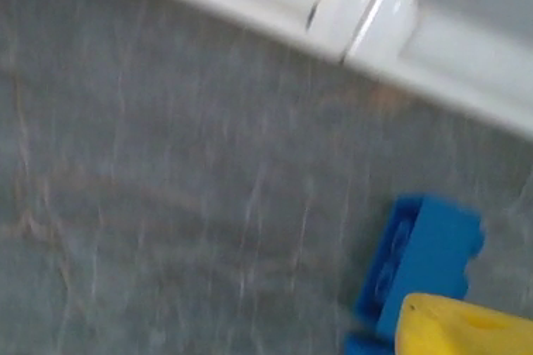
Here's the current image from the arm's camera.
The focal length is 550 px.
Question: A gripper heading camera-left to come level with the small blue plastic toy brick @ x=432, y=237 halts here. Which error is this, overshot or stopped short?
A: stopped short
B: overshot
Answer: B

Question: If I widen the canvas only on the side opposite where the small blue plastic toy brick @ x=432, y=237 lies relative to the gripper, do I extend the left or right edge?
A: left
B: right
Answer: A

